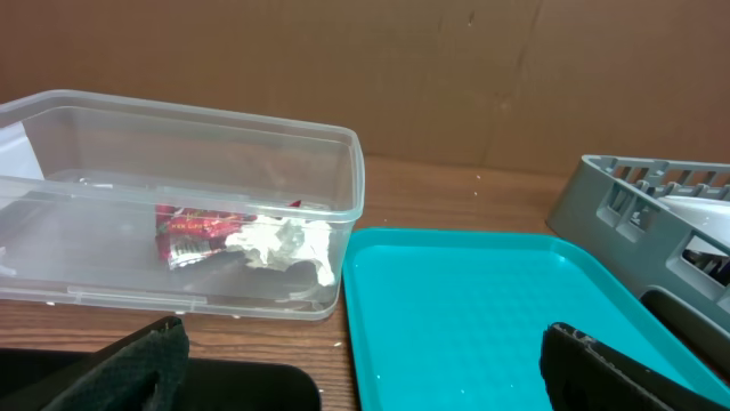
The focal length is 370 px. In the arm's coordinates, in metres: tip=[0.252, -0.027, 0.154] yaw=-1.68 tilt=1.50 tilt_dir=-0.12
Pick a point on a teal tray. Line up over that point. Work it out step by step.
Teal tray: at (457, 295)
Spot straight below the gripper: below the image
Offset right in the image ≈ 0.120 m
Offset up in the image ≈ 0.205 m
Image right, in the arm's axes = (cos(yaw), sin(yaw)) = (cos(-1.68), sin(-1.68)) = (-0.109, -0.994)
Image up, in the arm's axes = (-sin(yaw), cos(yaw)) = (0.994, -0.109)
Move = offset right · image right + offset up · image up = 0.120 · (-0.109, -0.994) + 0.205 · (0.994, -0.109) = (0.191, -0.142) m
Target = tip + move = (0.252, -0.027) + (0.191, -0.142) = (0.443, -0.169) m
Distance to move = √(0.191² + (-0.142)²) = 0.238 m
Lined up before the move (within 0.02 m)? 0.238 ≥ 0.02, so no
